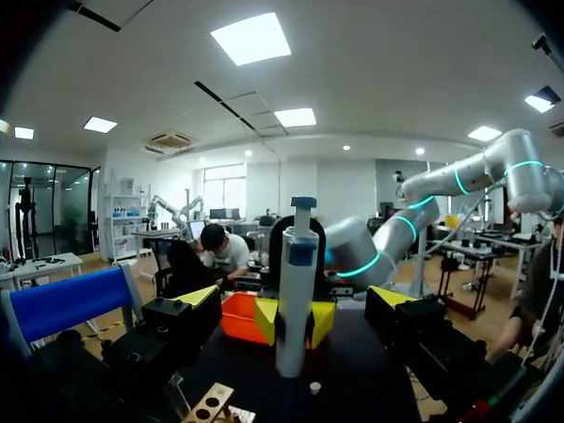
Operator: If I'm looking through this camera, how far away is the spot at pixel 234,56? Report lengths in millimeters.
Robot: 1446 mm
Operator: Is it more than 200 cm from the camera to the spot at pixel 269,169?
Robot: yes
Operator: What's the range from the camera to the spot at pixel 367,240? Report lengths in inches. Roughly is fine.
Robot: 14 in
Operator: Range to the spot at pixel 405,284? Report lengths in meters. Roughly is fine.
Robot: 2.14 m
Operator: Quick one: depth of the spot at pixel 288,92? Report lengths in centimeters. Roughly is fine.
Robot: 229 cm
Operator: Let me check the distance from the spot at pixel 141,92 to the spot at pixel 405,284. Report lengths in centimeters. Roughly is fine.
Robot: 422 cm
